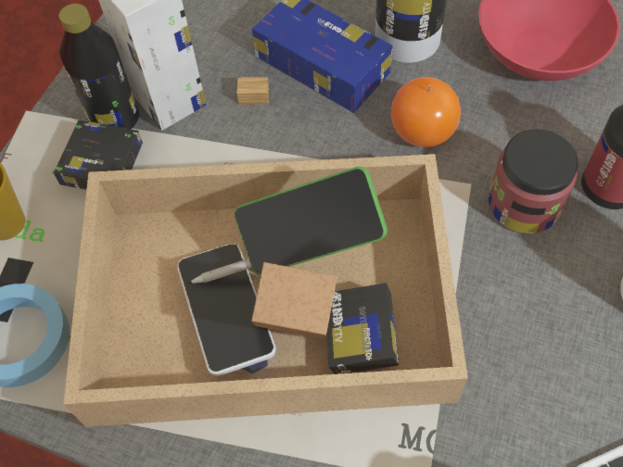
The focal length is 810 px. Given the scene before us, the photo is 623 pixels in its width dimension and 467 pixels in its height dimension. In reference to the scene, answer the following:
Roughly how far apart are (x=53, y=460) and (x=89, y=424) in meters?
0.767

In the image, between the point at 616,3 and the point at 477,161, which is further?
the point at 616,3

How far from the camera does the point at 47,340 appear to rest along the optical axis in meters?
0.850

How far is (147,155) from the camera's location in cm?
99.1

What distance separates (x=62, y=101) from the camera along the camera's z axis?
1.039 metres

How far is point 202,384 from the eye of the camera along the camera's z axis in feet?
2.517

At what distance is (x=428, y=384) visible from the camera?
30.25 inches

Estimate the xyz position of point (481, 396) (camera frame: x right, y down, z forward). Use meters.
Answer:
(0.177, 0.169, 0.830)

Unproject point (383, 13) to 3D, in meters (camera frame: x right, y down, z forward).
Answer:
(0.090, -0.275, 1.004)

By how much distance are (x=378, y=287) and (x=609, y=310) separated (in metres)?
0.260

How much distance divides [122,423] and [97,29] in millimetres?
425

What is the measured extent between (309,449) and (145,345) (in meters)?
0.208

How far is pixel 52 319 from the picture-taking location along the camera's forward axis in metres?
0.862

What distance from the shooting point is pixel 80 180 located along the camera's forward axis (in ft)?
3.120

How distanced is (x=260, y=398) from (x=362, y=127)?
386 mm

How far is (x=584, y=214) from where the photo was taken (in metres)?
0.932

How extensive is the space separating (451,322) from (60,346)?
406mm

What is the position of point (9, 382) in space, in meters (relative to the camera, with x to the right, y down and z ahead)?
(-0.307, 0.152, 0.839)

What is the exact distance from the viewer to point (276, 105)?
1.026 metres
